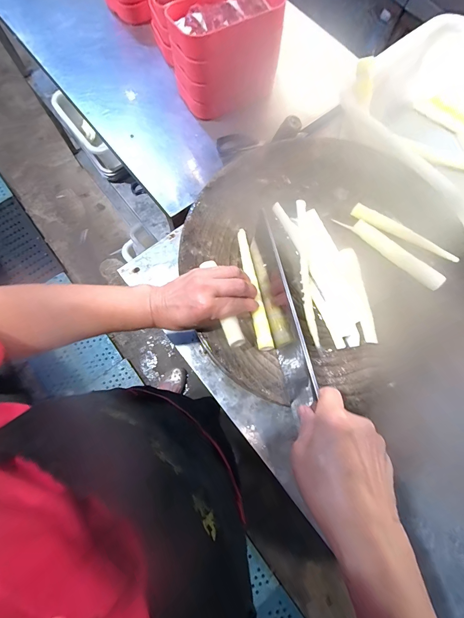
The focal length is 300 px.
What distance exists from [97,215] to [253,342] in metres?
1.307

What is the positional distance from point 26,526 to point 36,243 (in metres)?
1.529

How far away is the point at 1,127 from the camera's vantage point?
153.6 centimetres

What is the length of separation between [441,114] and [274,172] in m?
0.413

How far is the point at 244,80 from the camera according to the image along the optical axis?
1.851ft

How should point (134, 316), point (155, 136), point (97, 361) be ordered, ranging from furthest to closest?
1. point (97, 361)
2. point (155, 136)
3. point (134, 316)

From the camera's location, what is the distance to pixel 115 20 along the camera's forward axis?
671 millimetres

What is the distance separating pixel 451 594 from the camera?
1.404 ft

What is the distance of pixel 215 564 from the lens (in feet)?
0.810

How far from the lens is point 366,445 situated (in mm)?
232

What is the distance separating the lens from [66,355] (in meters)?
1.252

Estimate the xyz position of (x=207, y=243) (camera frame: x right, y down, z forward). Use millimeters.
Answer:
(-34, -93, 426)

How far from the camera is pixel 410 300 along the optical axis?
16.32 inches

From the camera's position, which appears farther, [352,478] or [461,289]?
[461,289]

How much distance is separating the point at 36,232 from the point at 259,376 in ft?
4.817

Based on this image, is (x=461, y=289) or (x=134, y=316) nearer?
(x=134, y=316)

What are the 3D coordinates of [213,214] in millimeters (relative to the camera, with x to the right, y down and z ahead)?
(-27, -137, 436)

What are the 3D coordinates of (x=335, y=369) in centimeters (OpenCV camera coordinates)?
(13.0, 7.6, 38.7)

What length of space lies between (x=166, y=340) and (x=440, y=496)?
1029mm

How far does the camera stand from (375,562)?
0.195 m

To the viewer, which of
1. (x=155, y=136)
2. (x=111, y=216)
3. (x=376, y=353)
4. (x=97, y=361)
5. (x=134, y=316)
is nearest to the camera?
(x=134, y=316)

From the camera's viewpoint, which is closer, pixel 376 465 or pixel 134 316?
pixel 376 465

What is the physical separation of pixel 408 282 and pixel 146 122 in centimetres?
56.2
